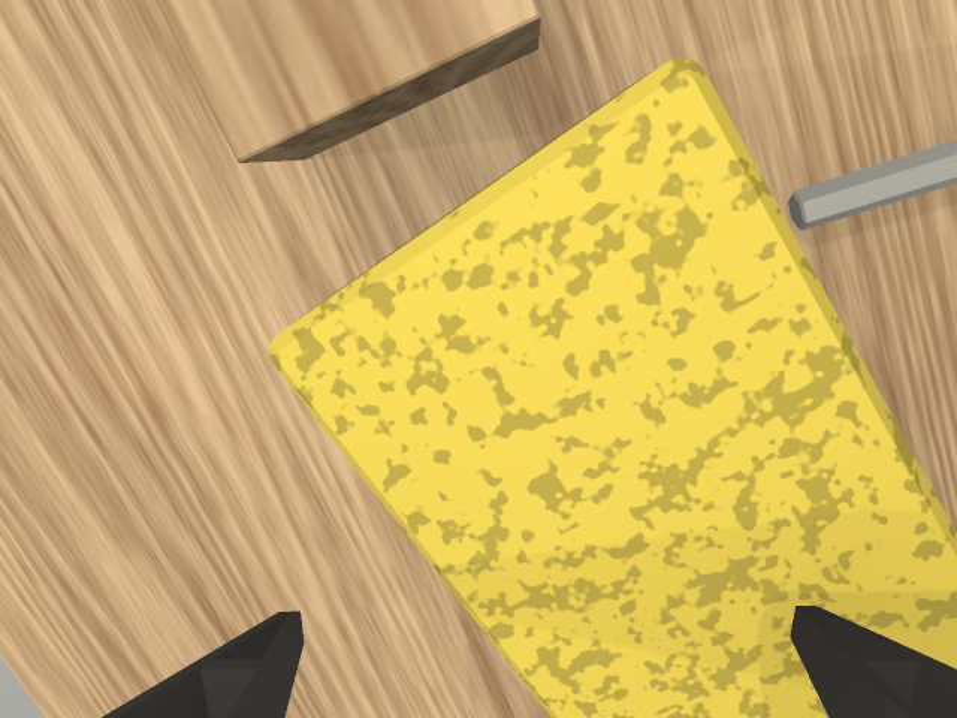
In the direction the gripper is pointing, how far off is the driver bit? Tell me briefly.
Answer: 2.9 centimetres in the pointing direction.
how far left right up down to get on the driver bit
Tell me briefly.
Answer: The move is 5.4 centimetres to the right and 6.1 centimetres up.
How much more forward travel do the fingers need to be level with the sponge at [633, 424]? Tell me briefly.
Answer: 0.6 centimetres.
